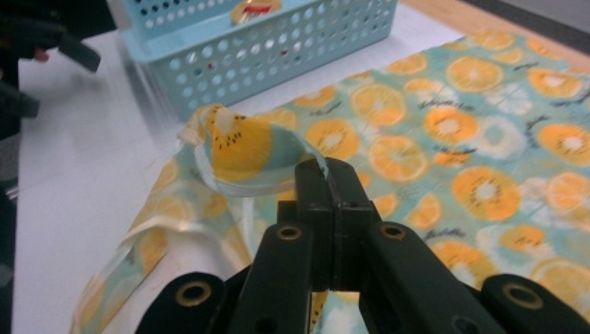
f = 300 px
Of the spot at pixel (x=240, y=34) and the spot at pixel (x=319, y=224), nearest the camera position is the spot at pixel (x=319, y=224).
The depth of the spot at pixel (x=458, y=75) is 308 mm.
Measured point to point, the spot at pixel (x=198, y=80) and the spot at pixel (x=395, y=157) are 189 mm apart.
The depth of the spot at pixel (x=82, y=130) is 319 mm.
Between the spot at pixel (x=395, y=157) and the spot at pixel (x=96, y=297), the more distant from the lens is the spot at pixel (x=395, y=157).
